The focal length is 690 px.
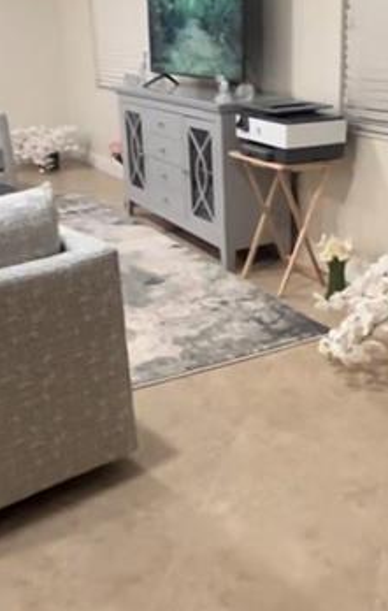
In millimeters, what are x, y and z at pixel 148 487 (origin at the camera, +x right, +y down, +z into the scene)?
(-126, 510, 2002)

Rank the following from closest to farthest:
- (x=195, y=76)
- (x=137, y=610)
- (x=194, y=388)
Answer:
(x=137, y=610), (x=194, y=388), (x=195, y=76)

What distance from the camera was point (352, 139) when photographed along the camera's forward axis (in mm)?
3099

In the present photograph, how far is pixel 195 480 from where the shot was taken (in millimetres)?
2018

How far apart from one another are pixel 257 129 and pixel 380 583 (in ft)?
6.73

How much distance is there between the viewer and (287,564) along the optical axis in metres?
1.70

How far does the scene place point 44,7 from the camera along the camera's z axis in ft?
20.7

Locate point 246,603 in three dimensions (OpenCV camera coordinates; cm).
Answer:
(12, 67, 160)

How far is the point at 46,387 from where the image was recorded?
1821mm

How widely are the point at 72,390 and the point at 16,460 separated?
22 cm

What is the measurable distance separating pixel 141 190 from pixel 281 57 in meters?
1.39

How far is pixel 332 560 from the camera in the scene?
1.69m

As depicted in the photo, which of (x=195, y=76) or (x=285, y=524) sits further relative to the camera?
(x=195, y=76)

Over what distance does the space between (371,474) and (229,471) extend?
16.1 inches

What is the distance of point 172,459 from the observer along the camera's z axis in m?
2.12

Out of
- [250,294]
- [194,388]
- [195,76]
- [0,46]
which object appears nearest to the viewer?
[194,388]

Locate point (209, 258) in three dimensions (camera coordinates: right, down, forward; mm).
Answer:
(90, -259, 3743)

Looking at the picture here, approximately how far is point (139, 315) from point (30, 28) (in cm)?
434

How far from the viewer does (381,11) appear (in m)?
2.78

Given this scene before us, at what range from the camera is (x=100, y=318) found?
1866mm

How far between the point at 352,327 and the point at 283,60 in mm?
1620
